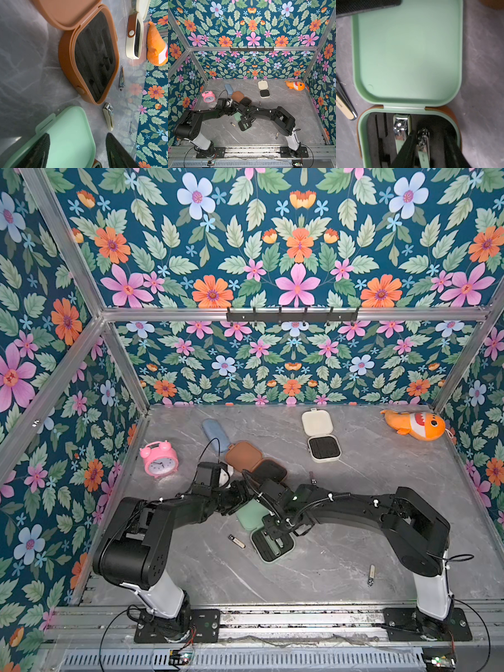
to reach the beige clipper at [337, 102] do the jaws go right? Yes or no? No.
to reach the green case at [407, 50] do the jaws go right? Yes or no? No.
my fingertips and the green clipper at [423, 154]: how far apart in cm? Approx. 2.5 cm.
